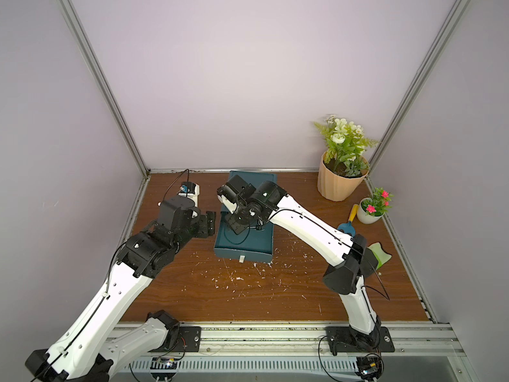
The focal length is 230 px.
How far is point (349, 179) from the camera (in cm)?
95.0
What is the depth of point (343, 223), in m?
1.023
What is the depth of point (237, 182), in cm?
58.8
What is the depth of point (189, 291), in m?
0.854
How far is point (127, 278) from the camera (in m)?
0.423
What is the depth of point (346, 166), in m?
1.026
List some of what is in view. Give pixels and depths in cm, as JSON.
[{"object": "small white pot pink flowers", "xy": [369, 212], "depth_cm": 93.2}, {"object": "beige ribbed flower pot", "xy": [333, 187], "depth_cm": 102.0}, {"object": "green plant white flowers", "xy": [347, 142], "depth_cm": 91.4}]
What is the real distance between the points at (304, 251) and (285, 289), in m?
0.175
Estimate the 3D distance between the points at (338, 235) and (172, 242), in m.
0.354
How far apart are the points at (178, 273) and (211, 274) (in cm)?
12.7
